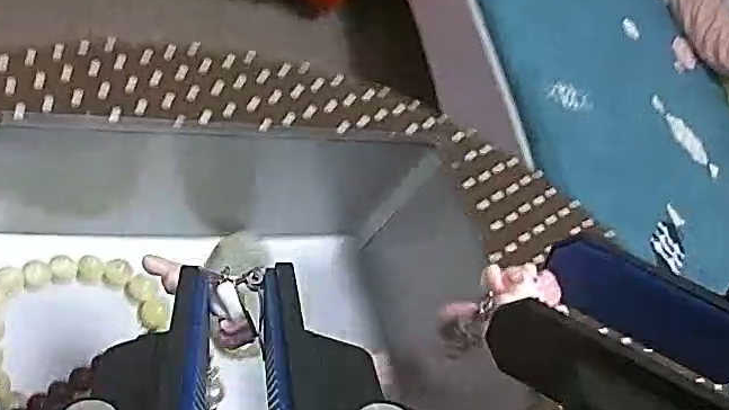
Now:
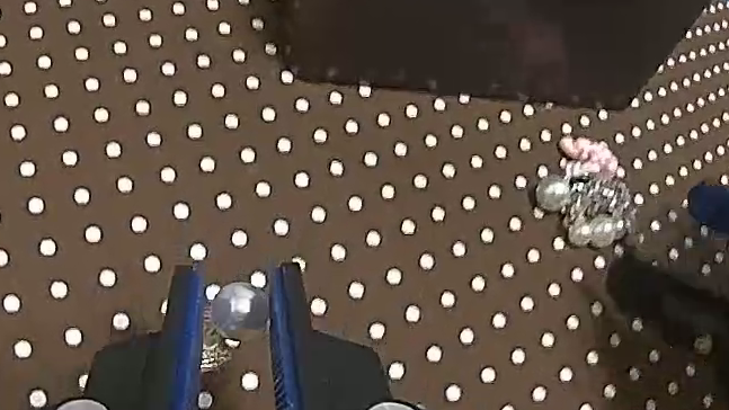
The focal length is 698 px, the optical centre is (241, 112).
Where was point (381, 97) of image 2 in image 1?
out of view
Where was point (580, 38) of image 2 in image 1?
out of view
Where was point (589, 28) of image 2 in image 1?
out of view
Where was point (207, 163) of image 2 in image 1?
out of view
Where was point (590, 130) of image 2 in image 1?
out of view
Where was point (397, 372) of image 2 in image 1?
out of view
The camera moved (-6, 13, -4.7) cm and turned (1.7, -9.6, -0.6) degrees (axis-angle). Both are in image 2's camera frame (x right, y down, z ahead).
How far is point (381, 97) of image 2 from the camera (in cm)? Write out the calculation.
In image 1: out of view, so can't triangulate
Estimated depth ~ 22.0 cm
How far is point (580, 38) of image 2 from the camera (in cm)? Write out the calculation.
In image 1: out of view, so can't triangulate
Estimated depth ~ 21.2 cm
